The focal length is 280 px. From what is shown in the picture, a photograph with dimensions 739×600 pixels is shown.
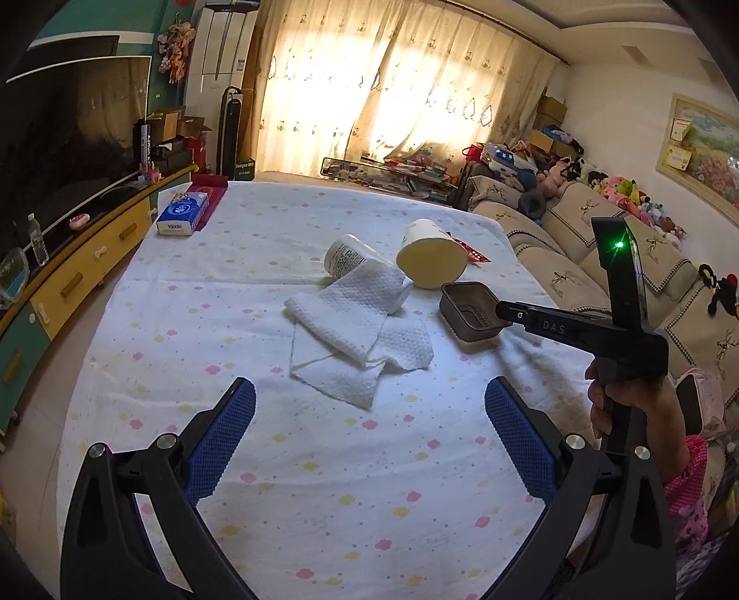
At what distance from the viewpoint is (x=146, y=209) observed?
4.198 ft

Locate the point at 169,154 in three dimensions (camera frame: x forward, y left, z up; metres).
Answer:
(1.405, 1.371, 1.031)

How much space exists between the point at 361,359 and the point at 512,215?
198.1cm

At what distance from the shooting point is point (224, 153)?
1.971 metres

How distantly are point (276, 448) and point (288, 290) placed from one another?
162mm

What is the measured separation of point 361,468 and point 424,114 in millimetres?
3041

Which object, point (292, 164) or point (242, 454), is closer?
point (242, 454)

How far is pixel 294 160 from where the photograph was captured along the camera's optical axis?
2602 mm

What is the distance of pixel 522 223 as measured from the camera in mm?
1690

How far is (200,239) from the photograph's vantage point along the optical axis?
1.027 ft

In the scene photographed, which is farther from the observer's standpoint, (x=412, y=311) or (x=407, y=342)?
(x=412, y=311)

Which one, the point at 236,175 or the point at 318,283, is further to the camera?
the point at 236,175

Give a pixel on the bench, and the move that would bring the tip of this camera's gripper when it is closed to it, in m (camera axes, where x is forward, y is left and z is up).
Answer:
[323,499], offset (0.011, 0.027, -0.084)

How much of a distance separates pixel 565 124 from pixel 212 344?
11.438 feet

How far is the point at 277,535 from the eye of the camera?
0.383 feet

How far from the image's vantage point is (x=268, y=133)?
2394 millimetres

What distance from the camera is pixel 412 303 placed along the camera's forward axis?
311 mm

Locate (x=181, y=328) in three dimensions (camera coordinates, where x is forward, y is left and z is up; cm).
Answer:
(20.9, 16.2, -2.2)
